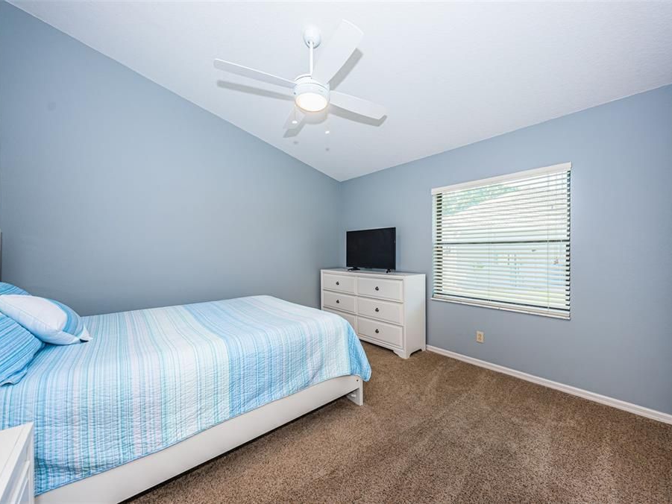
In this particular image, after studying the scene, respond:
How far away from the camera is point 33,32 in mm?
2448

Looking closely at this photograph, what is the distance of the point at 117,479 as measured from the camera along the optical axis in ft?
4.35

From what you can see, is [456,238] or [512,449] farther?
[456,238]

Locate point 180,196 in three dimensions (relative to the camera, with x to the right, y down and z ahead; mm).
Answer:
(-1637, -590, 3120)

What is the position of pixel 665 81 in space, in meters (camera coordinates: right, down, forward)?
(2.19, -1.13, 1.80)

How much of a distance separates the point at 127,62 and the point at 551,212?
13.4ft

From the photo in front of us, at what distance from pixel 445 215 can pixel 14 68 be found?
4004 millimetres

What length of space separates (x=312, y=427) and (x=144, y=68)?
349cm

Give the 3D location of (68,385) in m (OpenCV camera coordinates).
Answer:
(-1.11, 0.56, 1.24)

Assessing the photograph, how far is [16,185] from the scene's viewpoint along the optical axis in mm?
2404

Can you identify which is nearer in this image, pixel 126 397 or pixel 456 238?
pixel 126 397

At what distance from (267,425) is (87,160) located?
2743 millimetres

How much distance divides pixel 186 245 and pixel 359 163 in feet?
7.64

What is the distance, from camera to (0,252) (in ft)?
7.63

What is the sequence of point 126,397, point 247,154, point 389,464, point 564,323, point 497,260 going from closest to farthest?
point 126,397, point 389,464, point 564,323, point 497,260, point 247,154

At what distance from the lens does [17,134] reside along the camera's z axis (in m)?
2.40

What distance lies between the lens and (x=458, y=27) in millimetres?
1708

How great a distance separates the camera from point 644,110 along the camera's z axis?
1.91 metres

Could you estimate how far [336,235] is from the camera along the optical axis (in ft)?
14.9

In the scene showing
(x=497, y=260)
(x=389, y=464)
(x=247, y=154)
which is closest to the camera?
(x=389, y=464)

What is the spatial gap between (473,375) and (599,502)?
1.33 metres

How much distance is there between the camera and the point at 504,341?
8.73 feet

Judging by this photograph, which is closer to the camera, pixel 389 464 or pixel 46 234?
pixel 389 464
